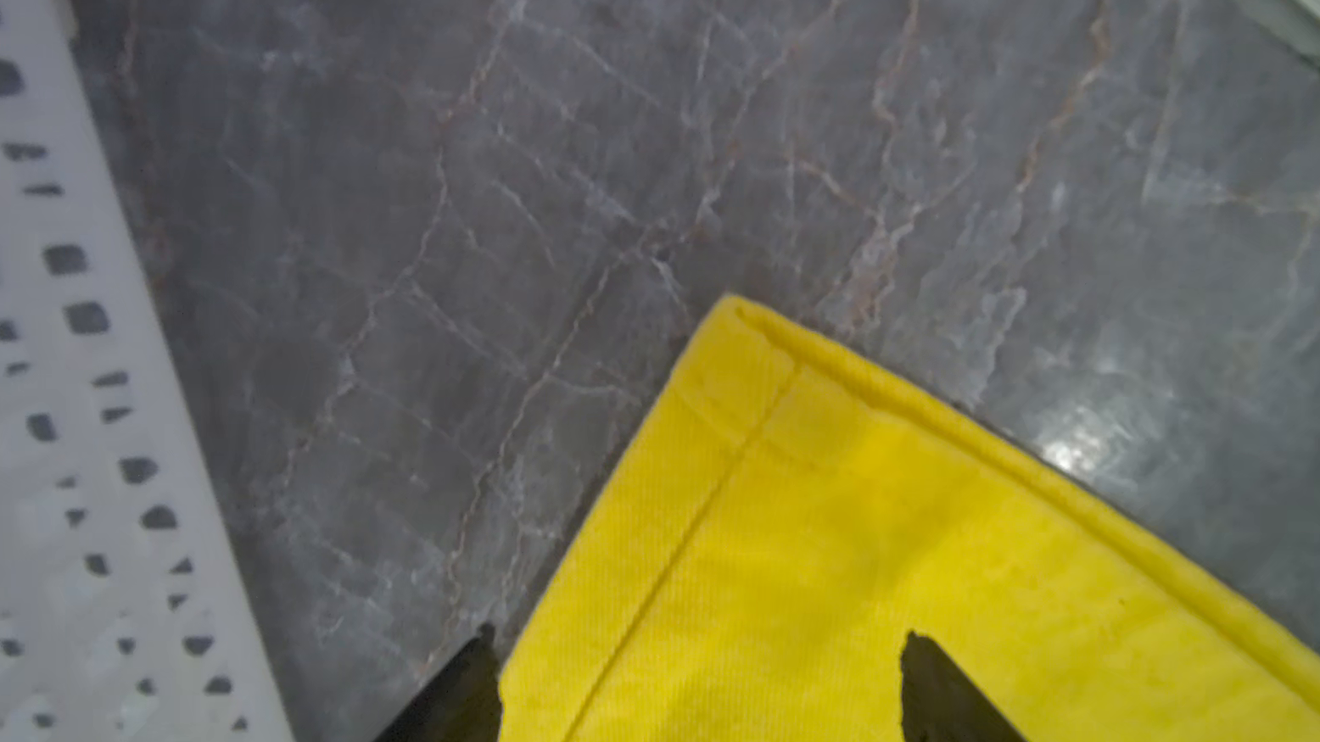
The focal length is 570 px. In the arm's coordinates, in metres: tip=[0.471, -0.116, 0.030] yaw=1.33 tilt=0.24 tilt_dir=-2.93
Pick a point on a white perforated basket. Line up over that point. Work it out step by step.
White perforated basket: at (81, 728)
Going straight down, the gripper lands at: (702, 611)
Offset right in the picture ~ -0.090 m
Offset up in the picture ~ -0.001 m
Picture right, in the arm's axes = (cos(yaw), sin(yaw)) = (cos(1.33), sin(1.33)) = (0.238, 0.971)
Picture up, in the arm's axes = (-sin(yaw), cos(yaw)) = (-0.971, 0.238)
Move = offset right * picture right + offset up * picture up = -0.090 * (0.238, 0.971) + (-0.001) * (-0.971, 0.238) = (-0.020, -0.088) m
Goal = tip + move = (0.471, -0.116) + (-0.020, -0.088) = (0.451, -0.204) m
Distance to move = sqrt((-0.020)**2 + (-0.088)**2) = 0.090 m
Lined up before moving (within 0.02 m)? 0.090 >= 0.02, so no
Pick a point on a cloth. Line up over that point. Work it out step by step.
Cloth: at (811, 516)
Going straight down, the gripper lands at: (702, 611)
Offset right in the picture ~ 0.020 m
Offset up in the picture ~ 0.020 m
Picture right, in the arm's axes = (cos(yaw), sin(yaw)) = (cos(1.33), sin(1.33)) = (0.238, 0.971)
Picture up, in the arm's axes = (-sin(yaw), cos(yaw)) = (-0.971, 0.238)
Move = offset right * picture right + offset up * picture up = 0.020 * (0.238, 0.971) + 0.020 * (-0.971, 0.238) = (-0.015, 0.024) m
Goal = tip + move = (0.471, -0.116) + (-0.015, 0.024) = (0.456, -0.092) m
Distance to move = sqrt((-0.015)**2 + 0.024**2) = 0.028 m
Lined up before moving (within 0.02 m)? 0.028 >= 0.02, so no
